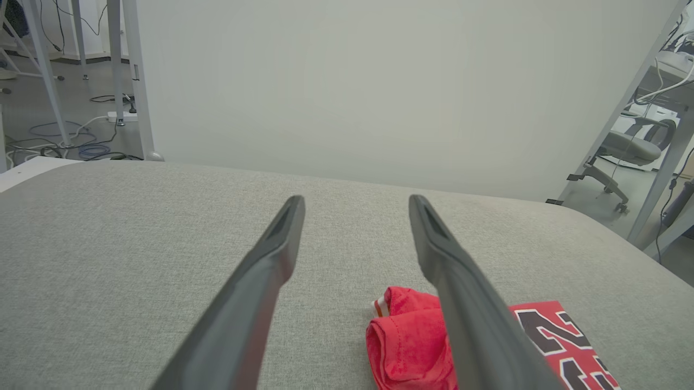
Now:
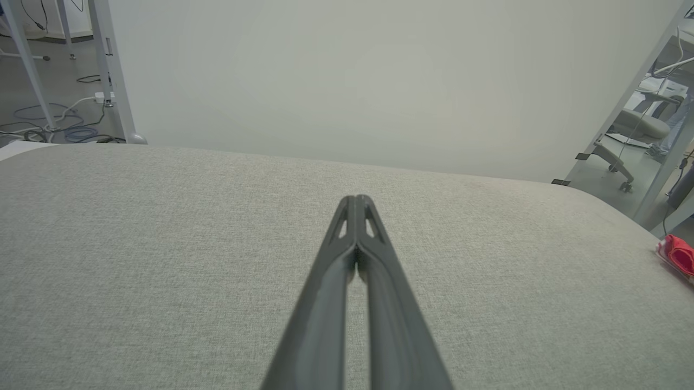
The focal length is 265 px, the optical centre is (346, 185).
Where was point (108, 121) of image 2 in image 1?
[120, 139]
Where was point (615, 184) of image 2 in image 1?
[610, 205]
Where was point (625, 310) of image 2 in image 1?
[609, 314]
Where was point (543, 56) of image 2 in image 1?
[531, 86]
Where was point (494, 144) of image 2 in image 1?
[489, 166]
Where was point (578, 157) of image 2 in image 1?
[569, 178]
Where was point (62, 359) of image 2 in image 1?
[120, 343]
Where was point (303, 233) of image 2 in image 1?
[320, 242]
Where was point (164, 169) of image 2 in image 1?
[192, 184]
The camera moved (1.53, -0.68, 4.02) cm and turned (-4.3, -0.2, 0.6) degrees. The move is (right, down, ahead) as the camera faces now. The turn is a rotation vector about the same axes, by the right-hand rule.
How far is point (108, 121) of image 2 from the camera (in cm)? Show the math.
In image 1: (120, 139)
Lens distortion: too large to triangulate
Depth by eye ≈ 115.2 cm
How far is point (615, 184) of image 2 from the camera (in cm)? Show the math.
In image 1: (610, 205)
Lens distortion: too large to triangulate
Depth by eye ≈ 181.0 cm
